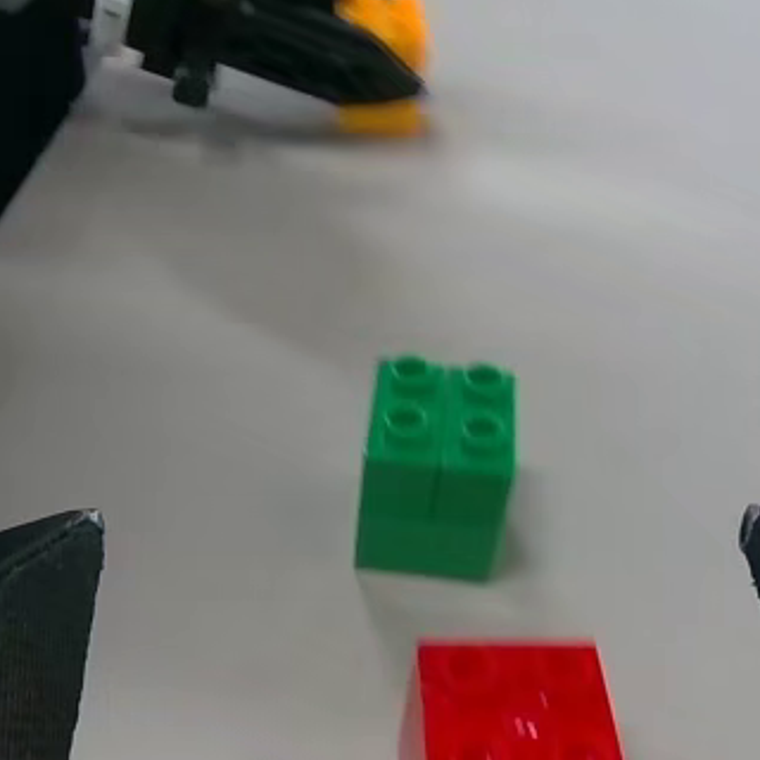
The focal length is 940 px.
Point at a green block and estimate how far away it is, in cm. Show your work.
Pixel: (478, 459)
Endpoints: (471, 521), (486, 363)
Size in the image = √((486 - 471)² + (521 - 363)²) = 159 px
True size ≈ 3.4 cm
Depth = focal length × true size / size in the image = 940 × 3.4 / 159 = 20.1 cm
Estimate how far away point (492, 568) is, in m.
0.216
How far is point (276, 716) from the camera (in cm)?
18.6
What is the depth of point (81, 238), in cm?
29.3
